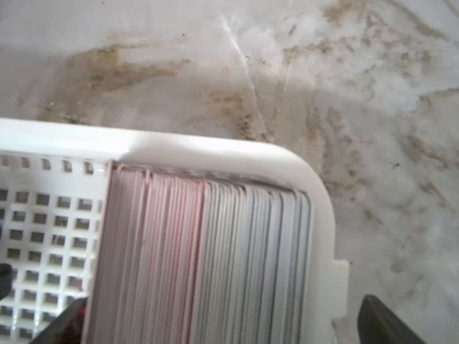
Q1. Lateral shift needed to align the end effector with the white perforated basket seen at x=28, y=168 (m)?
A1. 0.085 to the left

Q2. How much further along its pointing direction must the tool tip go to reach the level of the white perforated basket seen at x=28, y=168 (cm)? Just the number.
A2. 4.7

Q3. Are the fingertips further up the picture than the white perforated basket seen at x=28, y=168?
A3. no

